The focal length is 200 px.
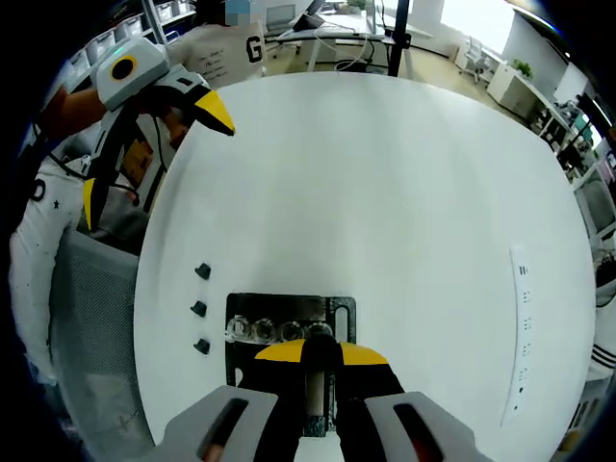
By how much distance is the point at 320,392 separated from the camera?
0.154m

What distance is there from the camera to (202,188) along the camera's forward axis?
263mm

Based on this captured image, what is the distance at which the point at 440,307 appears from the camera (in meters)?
0.194

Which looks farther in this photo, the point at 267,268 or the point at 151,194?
the point at 151,194

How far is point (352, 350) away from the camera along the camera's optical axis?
94 millimetres

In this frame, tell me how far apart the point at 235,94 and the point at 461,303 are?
579mm

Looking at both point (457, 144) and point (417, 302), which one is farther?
point (457, 144)

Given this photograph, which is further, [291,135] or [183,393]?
[291,135]

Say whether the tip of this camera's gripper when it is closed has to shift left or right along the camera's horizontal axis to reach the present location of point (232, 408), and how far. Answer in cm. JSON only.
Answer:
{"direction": "left", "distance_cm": 3.2}

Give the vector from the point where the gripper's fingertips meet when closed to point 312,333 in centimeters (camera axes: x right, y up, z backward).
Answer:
(-0.8, -0.6, -1.9)

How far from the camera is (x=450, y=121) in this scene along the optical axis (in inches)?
11.73

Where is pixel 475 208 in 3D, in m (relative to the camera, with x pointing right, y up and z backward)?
(0.235, 0.053, -0.232)

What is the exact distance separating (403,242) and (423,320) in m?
0.094

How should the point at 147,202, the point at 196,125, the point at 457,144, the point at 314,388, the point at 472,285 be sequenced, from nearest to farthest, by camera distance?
the point at 314,388
the point at 472,285
the point at 457,144
the point at 196,125
the point at 147,202

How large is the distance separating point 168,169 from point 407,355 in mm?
465

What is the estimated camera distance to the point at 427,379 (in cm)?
16.8

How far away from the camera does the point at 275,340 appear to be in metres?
0.149

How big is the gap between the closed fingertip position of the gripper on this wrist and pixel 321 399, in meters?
0.089

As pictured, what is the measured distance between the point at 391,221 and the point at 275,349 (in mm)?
194

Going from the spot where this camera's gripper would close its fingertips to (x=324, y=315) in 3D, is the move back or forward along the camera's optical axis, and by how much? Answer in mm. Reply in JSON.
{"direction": "forward", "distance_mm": 35}

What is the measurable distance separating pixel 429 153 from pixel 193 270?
38.2cm

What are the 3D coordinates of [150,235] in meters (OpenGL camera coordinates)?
(-0.264, 0.014, -0.244)

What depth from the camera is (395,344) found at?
18.6 centimetres

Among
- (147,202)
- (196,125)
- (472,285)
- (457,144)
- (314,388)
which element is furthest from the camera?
(147,202)

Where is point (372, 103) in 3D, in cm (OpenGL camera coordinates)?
(10.6, 26.9, -31.2)

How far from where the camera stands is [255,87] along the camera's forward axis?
1.177ft

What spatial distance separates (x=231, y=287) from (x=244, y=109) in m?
0.342
